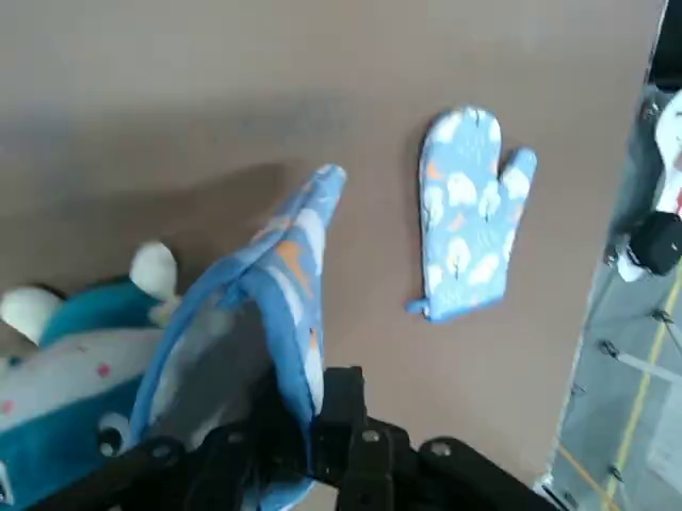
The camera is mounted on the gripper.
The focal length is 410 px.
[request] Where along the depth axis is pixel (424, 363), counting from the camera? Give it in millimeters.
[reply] around 585 millimeters
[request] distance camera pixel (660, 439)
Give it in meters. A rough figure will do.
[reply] around 2.41 meters
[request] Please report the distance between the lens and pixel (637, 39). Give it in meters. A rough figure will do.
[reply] around 0.53 meters
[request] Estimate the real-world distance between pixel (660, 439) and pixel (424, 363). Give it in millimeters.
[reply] around 2688 millimeters
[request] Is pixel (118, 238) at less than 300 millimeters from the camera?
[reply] nope
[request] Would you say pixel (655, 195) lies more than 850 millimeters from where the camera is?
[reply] yep
